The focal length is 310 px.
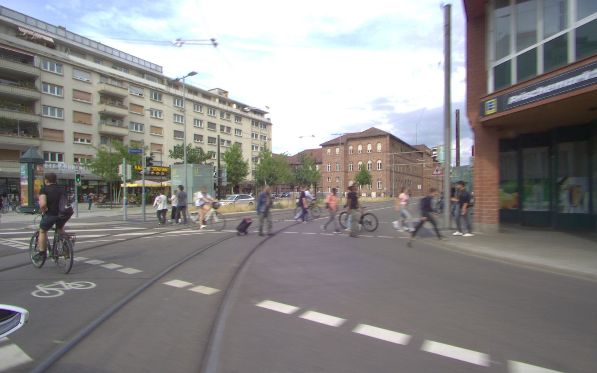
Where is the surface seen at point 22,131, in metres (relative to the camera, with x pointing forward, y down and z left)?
(37.48, -7.19, 33.92)

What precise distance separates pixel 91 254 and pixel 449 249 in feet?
31.2

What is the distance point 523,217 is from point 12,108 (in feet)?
159

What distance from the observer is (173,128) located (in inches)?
2101

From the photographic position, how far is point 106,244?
9.14 metres

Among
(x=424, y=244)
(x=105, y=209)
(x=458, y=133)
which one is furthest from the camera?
(x=458, y=133)

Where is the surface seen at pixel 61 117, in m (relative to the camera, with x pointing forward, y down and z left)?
(39.61, -9.30, 30.76)

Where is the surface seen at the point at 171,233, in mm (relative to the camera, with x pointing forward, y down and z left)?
(11510, 1514, 4798)

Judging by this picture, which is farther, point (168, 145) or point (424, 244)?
point (168, 145)

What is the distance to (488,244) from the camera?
880 cm

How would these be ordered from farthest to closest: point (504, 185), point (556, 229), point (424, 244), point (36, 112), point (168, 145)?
point (168, 145) → point (36, 112) → point (504, 185) → point (556, 229) → point (424, 244)

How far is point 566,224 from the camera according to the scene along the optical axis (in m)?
10.5

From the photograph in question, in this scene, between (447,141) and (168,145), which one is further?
(168,145)

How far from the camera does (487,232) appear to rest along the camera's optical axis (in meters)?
10.5

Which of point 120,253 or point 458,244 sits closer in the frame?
point 120,253

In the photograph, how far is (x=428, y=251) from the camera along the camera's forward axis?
330 inches

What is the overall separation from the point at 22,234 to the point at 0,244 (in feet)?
7.99

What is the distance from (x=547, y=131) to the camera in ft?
36.5

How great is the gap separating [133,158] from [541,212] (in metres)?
34.9

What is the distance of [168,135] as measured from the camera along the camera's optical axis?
52597 millimetres

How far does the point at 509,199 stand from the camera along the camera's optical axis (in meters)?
13.0

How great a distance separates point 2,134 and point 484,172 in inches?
1825

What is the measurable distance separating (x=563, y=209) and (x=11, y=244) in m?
17.9
